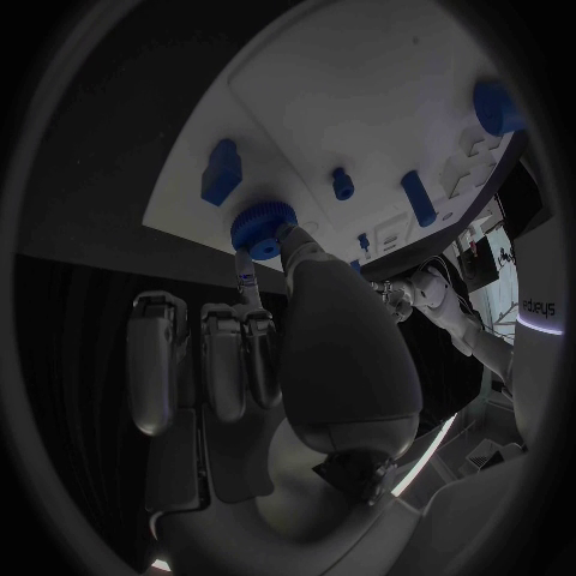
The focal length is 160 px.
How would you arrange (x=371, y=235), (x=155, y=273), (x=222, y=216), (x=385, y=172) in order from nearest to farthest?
(x=385, y=172) → (x=222, y=216) → (x=155, y=273) → (x=371, y=235)

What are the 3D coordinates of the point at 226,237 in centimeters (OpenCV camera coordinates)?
(-5.8, -4.1, 15.2)

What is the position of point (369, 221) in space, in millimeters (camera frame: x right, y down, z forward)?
(110, -70, 187)

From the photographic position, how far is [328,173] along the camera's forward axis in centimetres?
9.4

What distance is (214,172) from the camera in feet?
0.22

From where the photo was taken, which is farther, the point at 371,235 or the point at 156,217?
the point at 371,235

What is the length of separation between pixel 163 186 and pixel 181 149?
0.03 m

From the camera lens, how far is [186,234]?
0.427ft

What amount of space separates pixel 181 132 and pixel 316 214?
12.9cm

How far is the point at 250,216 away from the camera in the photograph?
124mm

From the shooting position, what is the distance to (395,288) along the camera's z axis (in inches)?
14.77

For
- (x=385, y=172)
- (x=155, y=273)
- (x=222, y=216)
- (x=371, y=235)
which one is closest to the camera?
(x=385, y=172)

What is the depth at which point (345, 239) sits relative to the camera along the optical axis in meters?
0.22

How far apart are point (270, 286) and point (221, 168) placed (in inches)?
10.89

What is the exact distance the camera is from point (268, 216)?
0.13 meters

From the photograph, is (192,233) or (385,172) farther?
(192,233)

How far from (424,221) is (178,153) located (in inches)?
6.81

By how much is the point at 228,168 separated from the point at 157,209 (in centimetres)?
7.7

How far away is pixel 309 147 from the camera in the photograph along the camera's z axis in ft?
0.25

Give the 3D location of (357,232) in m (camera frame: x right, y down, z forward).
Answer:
(0.101, -0.063, 0.207)

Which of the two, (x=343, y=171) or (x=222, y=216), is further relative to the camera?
(x=222, y=216)

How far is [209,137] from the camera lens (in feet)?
0.22

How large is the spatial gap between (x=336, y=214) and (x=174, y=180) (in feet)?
0.44
